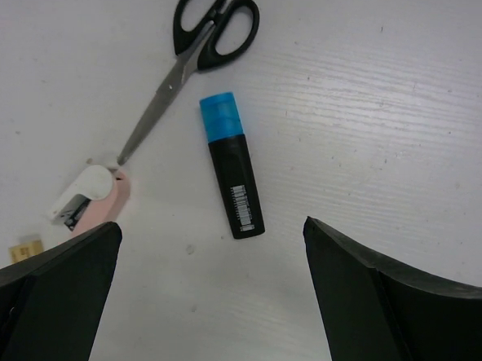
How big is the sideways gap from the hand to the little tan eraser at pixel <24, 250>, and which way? 15.4 cm to the left
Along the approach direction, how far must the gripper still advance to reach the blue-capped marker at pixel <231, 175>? 7.0 cm
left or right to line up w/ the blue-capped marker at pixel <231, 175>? right
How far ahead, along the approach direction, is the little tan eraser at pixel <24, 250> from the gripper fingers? 4.5 cm
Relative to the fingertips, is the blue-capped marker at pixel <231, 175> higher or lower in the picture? higher
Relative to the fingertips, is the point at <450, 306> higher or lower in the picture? lower
